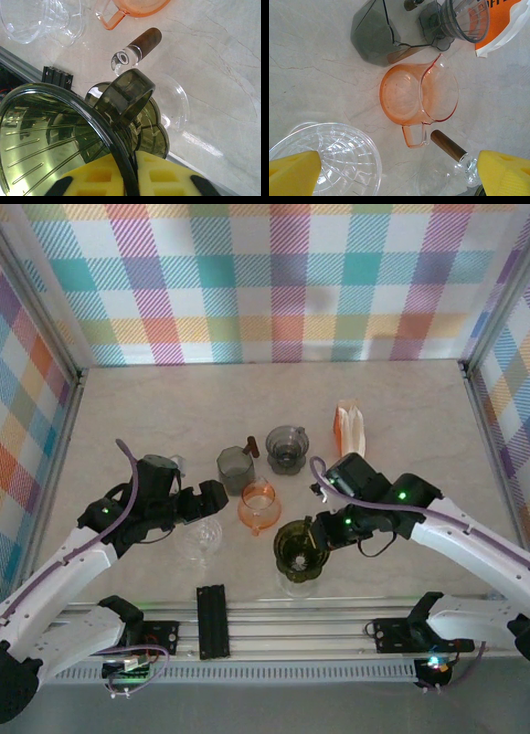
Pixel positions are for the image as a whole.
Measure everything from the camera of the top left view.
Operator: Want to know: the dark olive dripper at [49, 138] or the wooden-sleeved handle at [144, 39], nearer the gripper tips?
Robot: The dark olive dripper.
